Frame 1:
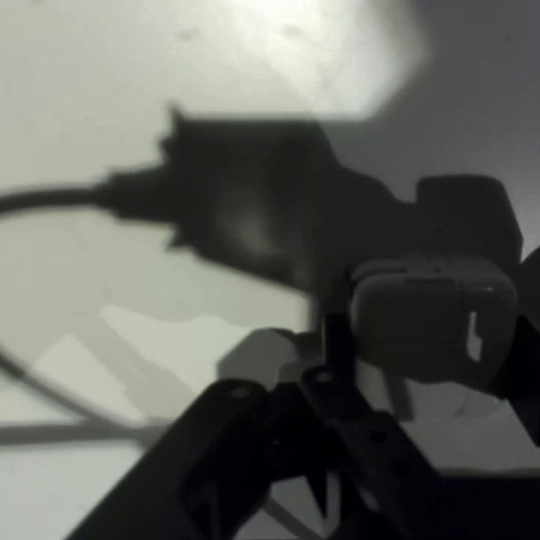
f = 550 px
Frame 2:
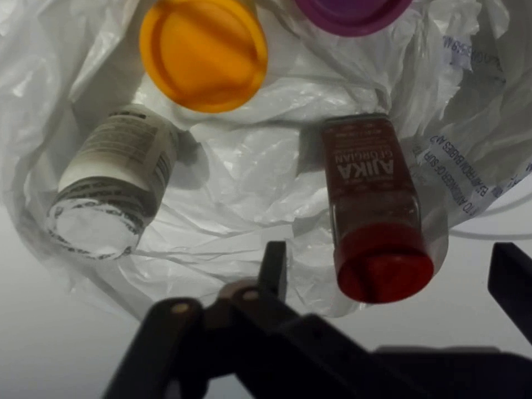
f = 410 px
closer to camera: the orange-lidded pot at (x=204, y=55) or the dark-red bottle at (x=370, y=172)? orange-lidded pot
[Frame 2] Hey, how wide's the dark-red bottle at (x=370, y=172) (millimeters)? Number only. 43
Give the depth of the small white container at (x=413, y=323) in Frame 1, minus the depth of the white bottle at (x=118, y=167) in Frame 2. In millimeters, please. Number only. -43
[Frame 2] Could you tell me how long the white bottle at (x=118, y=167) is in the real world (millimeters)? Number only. 86
